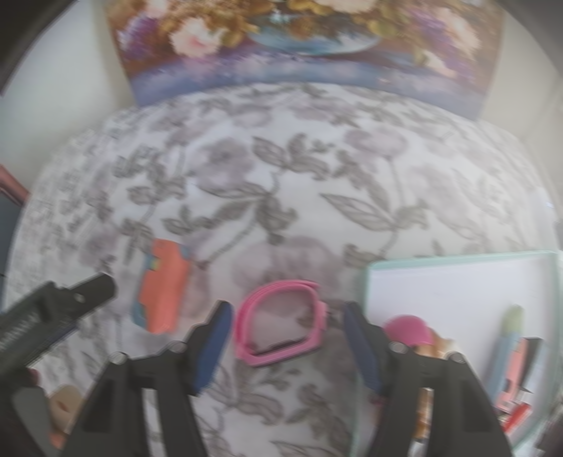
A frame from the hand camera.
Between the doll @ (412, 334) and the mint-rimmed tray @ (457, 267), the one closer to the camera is the doll.
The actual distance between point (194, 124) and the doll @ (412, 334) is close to 296 mm.
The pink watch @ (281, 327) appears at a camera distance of 139 mm.
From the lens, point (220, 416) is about 118 mm away.
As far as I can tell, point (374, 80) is 214 mm from the camera.
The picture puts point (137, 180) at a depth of 198 mm.
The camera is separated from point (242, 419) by 117 mm.
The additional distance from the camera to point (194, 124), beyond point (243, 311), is 86 mm.
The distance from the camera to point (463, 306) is 127 mm.
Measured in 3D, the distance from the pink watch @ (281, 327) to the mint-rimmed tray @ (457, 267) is 145 mm.
